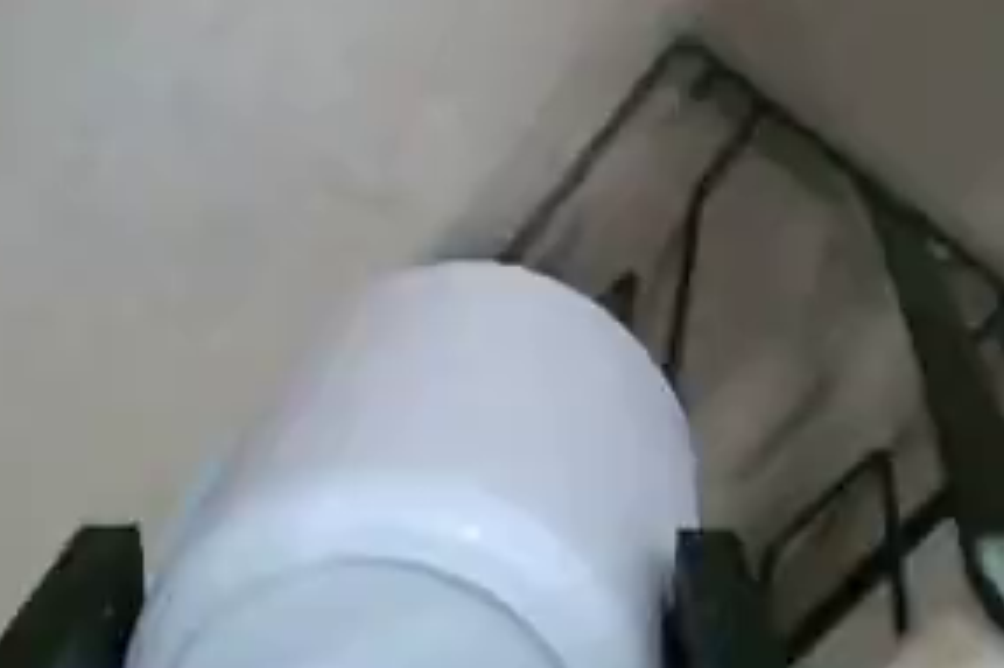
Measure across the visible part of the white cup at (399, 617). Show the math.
Actual size ≈ 5.1 cm
Opposite edges: (156, 590), (660, 646)
Size in the image = √((660 − 156)² + (646 − 590)²) = 507 px
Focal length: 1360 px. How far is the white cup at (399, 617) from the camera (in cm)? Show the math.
Distance = focal length × actual size / size in the image = 1360 × 5.1 / 507 = 13.7 cm
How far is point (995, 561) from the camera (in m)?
0.171
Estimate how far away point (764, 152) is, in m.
0.340
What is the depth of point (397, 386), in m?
0.155
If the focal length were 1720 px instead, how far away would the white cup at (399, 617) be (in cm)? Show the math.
Distance = focal length × actual size / size in the image = 1720 × 5.1 / 507 = 17.3 cm
